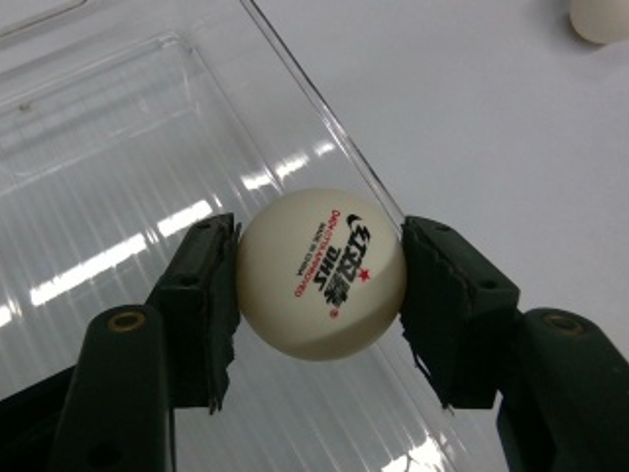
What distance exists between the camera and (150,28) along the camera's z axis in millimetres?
210

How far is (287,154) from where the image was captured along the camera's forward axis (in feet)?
0.66

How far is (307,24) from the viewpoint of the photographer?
0.731ft

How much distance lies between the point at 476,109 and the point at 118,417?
0.22 metres

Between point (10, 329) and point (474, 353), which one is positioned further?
point (10, 329)

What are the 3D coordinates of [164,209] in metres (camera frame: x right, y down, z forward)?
(-0.067, -0.012, 0.186)

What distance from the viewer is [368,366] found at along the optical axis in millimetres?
180

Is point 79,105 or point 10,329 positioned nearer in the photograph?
point 10,329

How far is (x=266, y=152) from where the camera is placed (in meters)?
0.20

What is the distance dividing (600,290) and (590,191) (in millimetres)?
48

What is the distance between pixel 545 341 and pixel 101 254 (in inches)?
6.62

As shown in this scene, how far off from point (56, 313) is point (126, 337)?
0.431ft

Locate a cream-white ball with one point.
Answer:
(319, 272)

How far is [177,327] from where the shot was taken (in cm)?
7.2

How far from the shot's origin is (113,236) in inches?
7.08

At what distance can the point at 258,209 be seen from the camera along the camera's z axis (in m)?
0.19

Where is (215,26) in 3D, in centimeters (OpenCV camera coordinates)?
(-5.1, -10.8, 21.5)

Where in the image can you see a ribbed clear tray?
[57, 185]

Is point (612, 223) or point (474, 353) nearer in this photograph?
point (474, 353)
